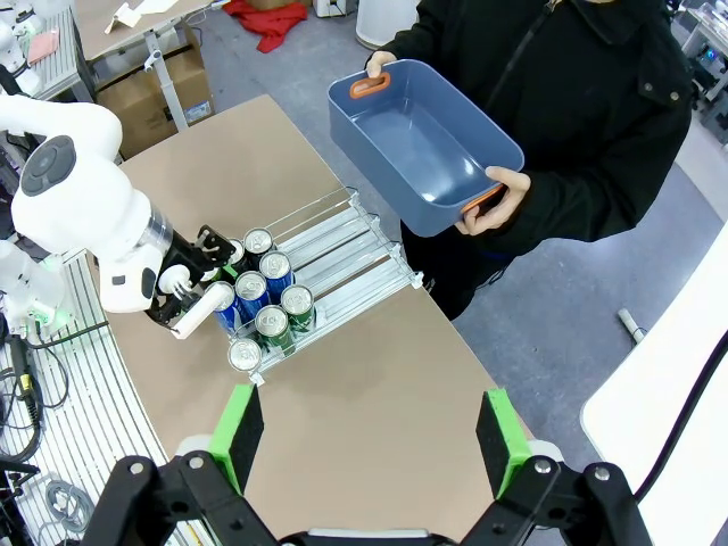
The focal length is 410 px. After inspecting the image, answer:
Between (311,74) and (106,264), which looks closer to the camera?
(106,264)

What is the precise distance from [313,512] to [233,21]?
3152mm

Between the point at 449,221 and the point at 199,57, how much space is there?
1.899 metres

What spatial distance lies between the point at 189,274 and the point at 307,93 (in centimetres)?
207.7

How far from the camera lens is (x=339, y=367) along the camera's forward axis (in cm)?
74.0

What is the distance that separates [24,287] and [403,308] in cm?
88.4

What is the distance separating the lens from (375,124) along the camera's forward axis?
0.661 metres

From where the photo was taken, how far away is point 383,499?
0.649 metres

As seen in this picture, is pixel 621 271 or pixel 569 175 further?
pixel 621 271

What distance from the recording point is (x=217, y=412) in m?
0.692

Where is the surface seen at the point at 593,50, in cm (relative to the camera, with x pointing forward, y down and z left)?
(46.5, -34.6, -34.1)

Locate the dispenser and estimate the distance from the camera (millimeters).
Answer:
(352, 246), 839 millimeters

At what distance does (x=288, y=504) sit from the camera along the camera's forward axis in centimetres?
63.6

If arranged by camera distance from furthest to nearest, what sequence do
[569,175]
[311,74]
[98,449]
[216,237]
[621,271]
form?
1. [311,74]
2. [621,271]
3. [98,449]
4. [569,175]
5. [216,237]

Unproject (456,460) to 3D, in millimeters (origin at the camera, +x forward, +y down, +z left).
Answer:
(683, 319, -172)

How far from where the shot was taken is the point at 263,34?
2.427 metres

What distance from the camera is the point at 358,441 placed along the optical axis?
0.688 m

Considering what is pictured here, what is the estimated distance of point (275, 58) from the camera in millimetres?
2326

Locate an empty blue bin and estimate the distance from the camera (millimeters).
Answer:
[420,142], 652 millimeters
